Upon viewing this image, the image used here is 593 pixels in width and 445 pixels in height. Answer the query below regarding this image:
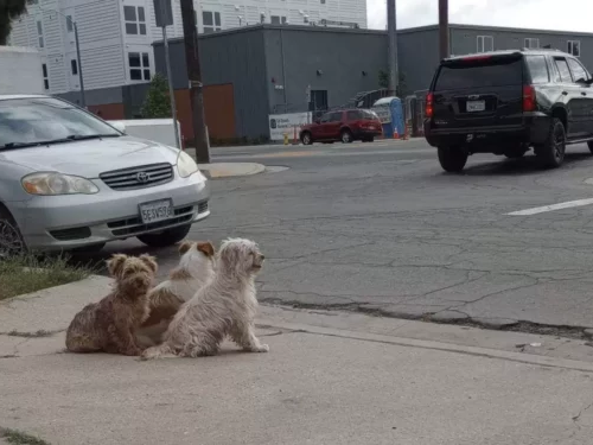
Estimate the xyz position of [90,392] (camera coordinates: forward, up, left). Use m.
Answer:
(4.57, -0.91, 1.11)

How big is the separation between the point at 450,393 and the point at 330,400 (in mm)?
624

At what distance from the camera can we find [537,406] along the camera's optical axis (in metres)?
4.05

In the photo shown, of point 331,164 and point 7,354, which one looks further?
point 331,164

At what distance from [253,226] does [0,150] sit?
3.29 meters

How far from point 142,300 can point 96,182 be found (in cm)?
285

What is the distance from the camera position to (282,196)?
13795 millimetres

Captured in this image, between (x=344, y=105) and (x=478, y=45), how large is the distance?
9.90 m

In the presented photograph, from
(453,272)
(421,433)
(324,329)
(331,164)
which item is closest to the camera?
(421,433)

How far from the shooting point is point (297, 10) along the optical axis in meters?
66.5

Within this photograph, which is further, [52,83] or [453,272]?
[52,83]

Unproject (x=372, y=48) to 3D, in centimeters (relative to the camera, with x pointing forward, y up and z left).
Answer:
(5080, 1062, -466)

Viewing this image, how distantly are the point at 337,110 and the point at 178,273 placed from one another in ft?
105

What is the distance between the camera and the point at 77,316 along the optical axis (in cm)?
553

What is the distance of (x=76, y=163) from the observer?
26.1ft

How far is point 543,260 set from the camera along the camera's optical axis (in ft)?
24.3

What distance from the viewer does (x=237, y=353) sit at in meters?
5.35

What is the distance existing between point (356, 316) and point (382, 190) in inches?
295

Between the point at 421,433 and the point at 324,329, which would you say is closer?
the point at 421,433

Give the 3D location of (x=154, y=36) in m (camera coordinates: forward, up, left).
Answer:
(57.09, 12.58, 9.55)

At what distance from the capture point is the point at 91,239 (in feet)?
25.7

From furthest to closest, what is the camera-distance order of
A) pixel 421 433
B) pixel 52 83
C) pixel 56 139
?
1. pixel 52 83
2. pixel 56 139
3. pixel 421 433

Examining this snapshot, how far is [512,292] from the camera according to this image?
21.2ft
